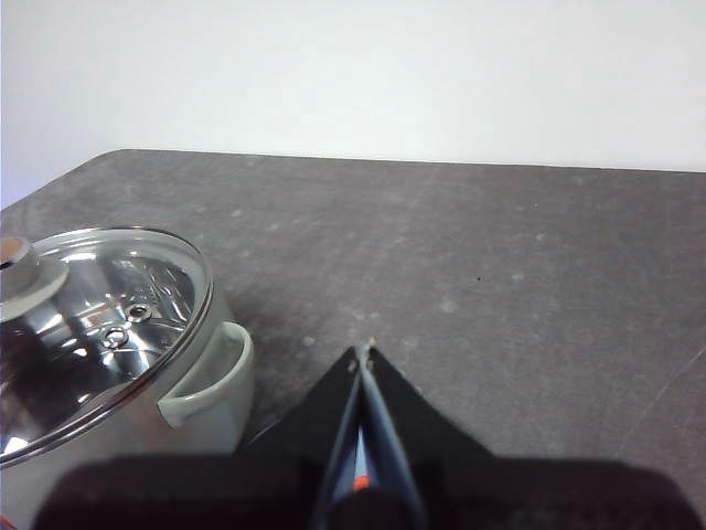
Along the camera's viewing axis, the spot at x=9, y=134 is 1083 millimetres out.
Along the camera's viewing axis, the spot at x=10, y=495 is 259 millimetres out.
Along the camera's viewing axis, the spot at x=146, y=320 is 450 millimetres out.
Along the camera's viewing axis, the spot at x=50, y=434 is 261 millimetres out.
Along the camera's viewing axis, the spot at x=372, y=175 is 780 millimetres out.
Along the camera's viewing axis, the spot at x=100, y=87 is 936 millimetres out.
